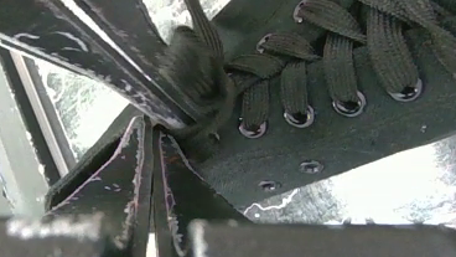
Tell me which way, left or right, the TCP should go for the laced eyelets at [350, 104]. Right, as far as I can tell.
